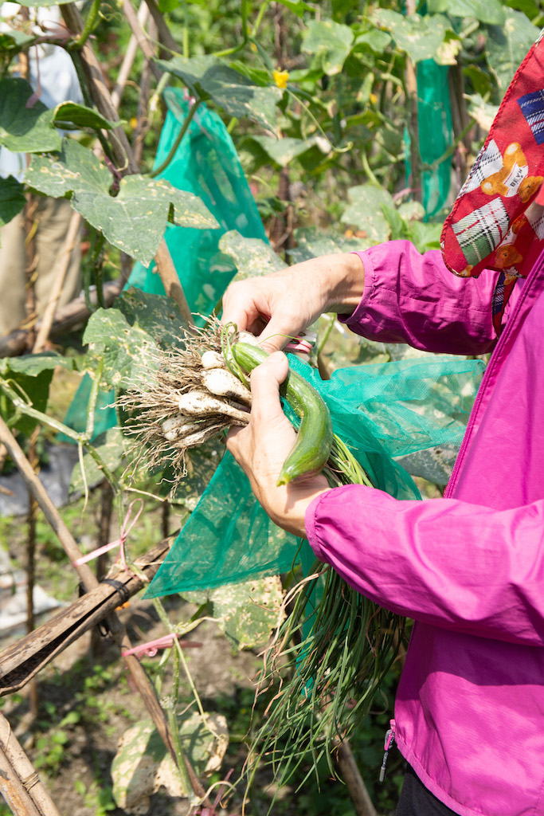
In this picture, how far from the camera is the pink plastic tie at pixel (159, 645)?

About 42.3 inches.

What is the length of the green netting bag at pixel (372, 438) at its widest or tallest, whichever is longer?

About 16.6 inches.

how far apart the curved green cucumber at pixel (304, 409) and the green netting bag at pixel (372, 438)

About 5.3 inches.

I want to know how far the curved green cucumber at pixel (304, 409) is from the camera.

About 31.1 inches.

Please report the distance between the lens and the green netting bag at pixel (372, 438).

About 35.4 inches.

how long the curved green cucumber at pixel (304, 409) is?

About 4.9 inches.

